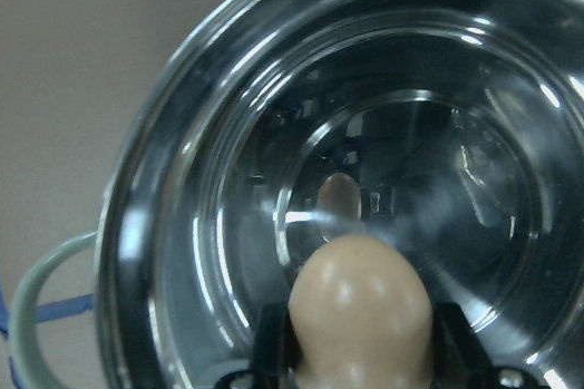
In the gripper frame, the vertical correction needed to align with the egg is 1.7cm up.
